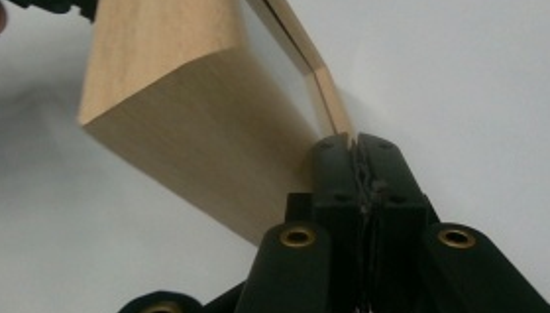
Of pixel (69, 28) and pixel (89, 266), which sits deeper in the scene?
Of pixel (69, 28) and pixel (89, 266), the camera is farther from pixel (69, 28).

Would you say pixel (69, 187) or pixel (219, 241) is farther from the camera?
Measured from the camera, the farther of pixel (69, 187) and pixel (219, 241) is pixel (69, 187).

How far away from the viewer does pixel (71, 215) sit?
The range from the camera to pixel (71, 215) is 20.1 cm.

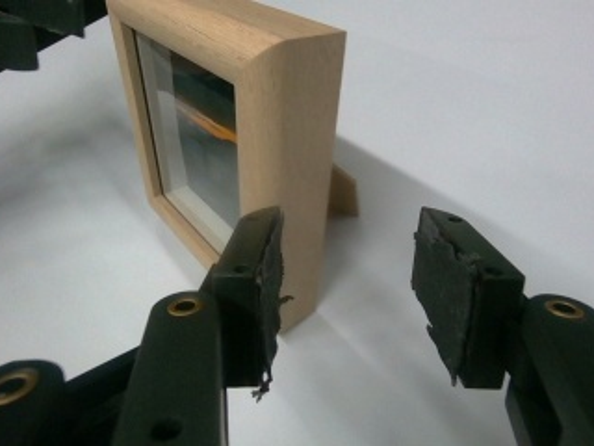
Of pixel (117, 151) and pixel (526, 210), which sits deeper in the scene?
Of pixel (117, 151) and pixel (526, 210), the camera is farther from pixel (117, 151).

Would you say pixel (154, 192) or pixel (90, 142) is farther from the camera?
Measured from the camera, the farther of pixel (154, 192) and pixel (90, 142) is pixel (90, 142).

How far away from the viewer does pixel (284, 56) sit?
The range from the camera to pixel (284, 56) is 10.8 cm.

